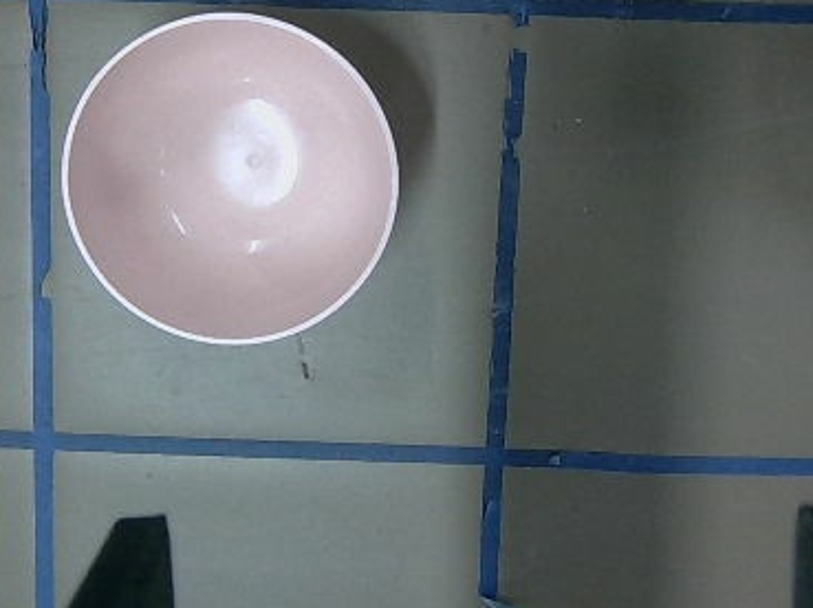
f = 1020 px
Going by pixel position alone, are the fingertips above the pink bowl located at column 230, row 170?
No.
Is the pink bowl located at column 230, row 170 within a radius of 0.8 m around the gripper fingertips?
Yes.
